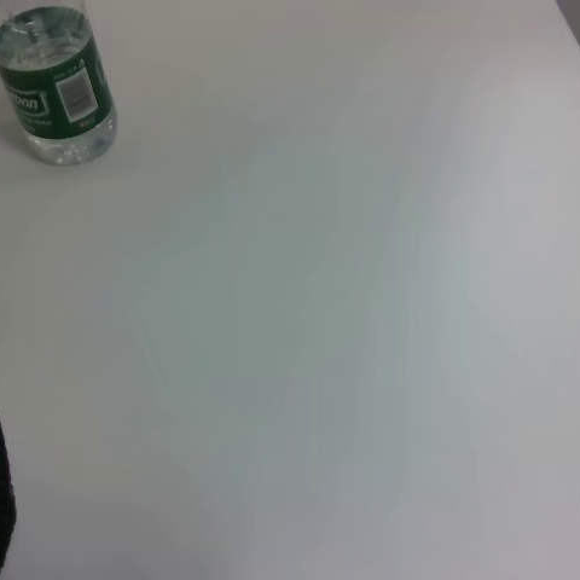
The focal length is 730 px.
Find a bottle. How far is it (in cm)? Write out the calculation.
Location: (46, 57)
Edge pixels: (6, 88), (100, 60)
Apparent size = √((100 − 6)² + (88 − 60)²) = 98 px
Physical size ≈ 5.5 cm
Depth = focal length × physical size ÷ apparent size = 730 × 5.5 ÷ 98 = 41.0 cm
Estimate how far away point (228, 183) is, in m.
0.458
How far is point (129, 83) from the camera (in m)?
0.520
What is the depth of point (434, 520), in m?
0.327
